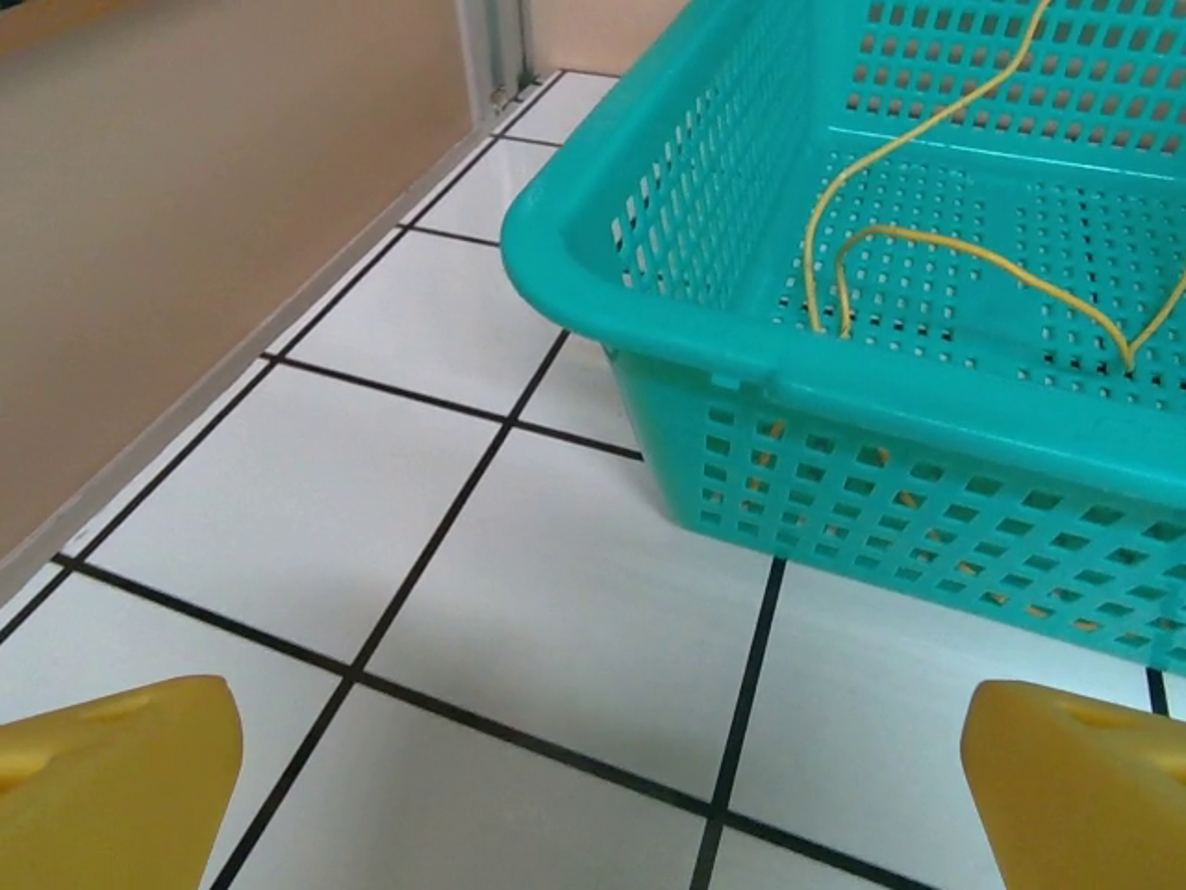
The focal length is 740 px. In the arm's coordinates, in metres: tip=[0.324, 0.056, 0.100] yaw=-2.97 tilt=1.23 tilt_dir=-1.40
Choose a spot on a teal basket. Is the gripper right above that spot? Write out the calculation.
Teal basket: at (957, 445)
Going straight down, the gripper lands: below the image
Gap right in the image ≈ 0.056 m
Gap up in the image ≈ 0.039 m
Image right, in the arm's axes = (cos(yaw), sin(yaw)) = (cos(-2.97), sin(-2.97)) = (-0.985, -0.171)
Image up, in the arm's axes = (-sin(yaw), cos(yaw)) = (0.171, -0.985)
Move = gap right × image right + gap up × image up = 0.056 × (-0.985, -0.171) + 0.039 × (0.171, -0.985) = (-0.048, -0.048) m
Target = tip + move = (0.324, 0.056) + (-0.048, -0.048) = (0.276, 0.008) m
Distance to move = √((-0.048)² + (-0.048)²) = 0.068 m
Lined up (within 0.02 m)? 0.068 ≥ 0.02, so no
